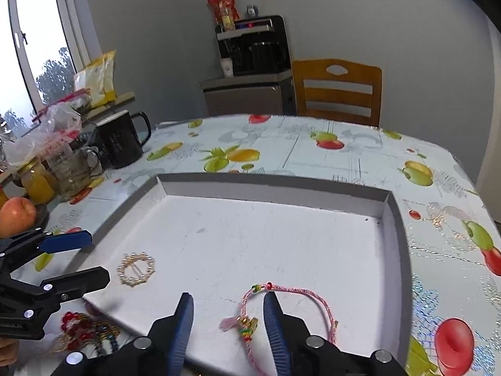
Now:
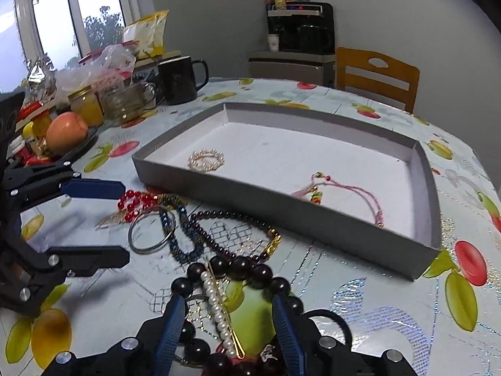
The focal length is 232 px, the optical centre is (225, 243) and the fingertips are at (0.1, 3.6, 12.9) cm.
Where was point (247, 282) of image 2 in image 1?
out of view
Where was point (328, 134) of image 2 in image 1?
[277, 199]
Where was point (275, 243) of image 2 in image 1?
out of view
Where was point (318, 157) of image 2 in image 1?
[263, 242]
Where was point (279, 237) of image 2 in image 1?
out of view
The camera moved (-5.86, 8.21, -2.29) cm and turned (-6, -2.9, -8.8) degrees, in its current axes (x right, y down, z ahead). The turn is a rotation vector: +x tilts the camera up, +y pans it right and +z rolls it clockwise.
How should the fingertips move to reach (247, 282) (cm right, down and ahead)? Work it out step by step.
In image 1: out of view, so can't triangulate
Depth by eye ≈ 15.2 cm
Right of the camera = (x - centre x) · depth / focal length = (247 - 225) · 15.2 / 232 = 1.4 cm
Down from the camera = (y - centre y) · depth / focal length = (282 - 243) · 15.2 / 232 = 2.6 cm
From the fingertips = (right, down, depth) - fingertips = (1.4, 2.6, 15.2) - (0.1, 3.6, 12.9) = (1.3, -1.0, 2.3) cm
Between the fingers? no
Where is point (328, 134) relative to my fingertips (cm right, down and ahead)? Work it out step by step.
In image 1: (277, 199)
Lens distortion: too large to triangulate
Depth by eye ≈ 26.2 cm
Right of the camera ≈ 13.7 cm
Down from the camera ≈ -14.6 cm
From the fingertips = (right, down, depth) - fingertips = (13.7, -14.6, 26.2) - (0.1, 3.6, 12.9) = (13.6, -18.2, 13.3) cm
Between the fingers? no
